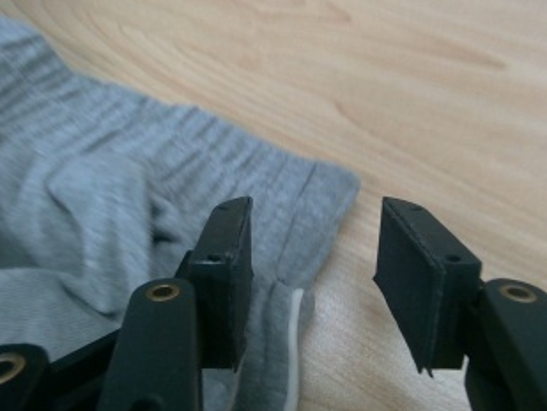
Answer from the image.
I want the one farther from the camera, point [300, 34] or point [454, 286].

Point [300, 34]

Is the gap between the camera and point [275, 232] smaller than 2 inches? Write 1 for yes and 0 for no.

0

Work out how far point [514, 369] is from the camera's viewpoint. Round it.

About 2 inches

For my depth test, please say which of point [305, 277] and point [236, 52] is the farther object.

Point [236, 52]

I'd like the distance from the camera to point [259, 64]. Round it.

About 7 inches

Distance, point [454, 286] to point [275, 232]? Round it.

About 2 inches

